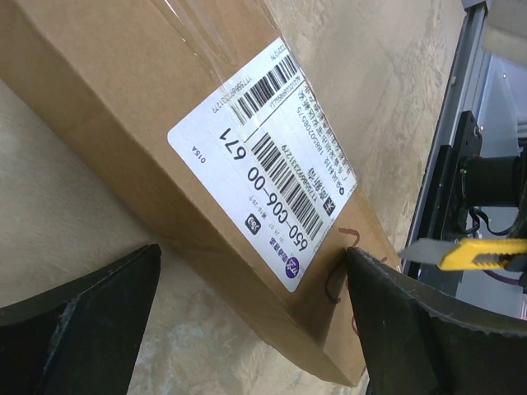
To be in line with the yellow utility knife, the fingertips should slide 12.6 centimeters to the right.
Moving straight along its axis, the tool tip reaches the level of the box at (184, 99) after 0.7 centimeters.
Measured left/right from the fingertips, the box at (184, 99) sits 1.7 centimeters to the left.
